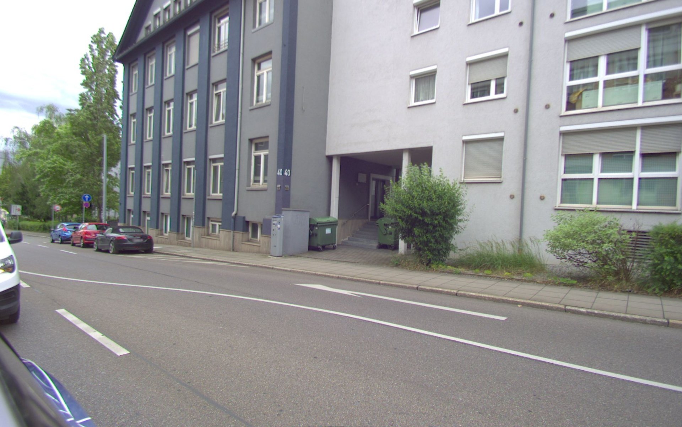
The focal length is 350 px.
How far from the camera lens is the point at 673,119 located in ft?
29.8

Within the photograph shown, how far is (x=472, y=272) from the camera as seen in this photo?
9.92 m

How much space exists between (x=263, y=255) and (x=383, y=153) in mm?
6839

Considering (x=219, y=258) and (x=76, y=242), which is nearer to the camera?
(x=219, y=258)

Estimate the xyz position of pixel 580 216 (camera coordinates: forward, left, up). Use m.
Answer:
(10.28, -7.12, -0.11)

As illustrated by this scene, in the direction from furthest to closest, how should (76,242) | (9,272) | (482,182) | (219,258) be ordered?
(76,242) → (219,258) → (482,182) → (9,272)

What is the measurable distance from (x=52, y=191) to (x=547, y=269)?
4883cm

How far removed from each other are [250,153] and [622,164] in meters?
14.1

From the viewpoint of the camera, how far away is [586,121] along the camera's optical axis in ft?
33.5

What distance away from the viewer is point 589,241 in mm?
8046

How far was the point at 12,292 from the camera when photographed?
15.5 feet

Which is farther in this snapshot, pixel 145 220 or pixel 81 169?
pixel 81 169

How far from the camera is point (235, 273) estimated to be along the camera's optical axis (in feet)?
35.9

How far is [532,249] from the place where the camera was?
1092 cm

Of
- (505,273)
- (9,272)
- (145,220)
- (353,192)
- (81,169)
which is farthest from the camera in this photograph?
(81,169)

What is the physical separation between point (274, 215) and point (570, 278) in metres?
11.0

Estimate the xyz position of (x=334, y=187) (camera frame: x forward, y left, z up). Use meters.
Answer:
(16.86, 0.05, 1.15)

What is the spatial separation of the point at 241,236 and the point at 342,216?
507 cm

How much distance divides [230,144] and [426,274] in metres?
11.9

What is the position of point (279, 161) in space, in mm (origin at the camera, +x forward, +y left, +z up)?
(15089, 2390, 2095)

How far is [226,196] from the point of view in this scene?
17.7 metres

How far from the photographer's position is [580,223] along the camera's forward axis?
8.32 meters

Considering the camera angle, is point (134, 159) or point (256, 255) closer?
point (256, 255)
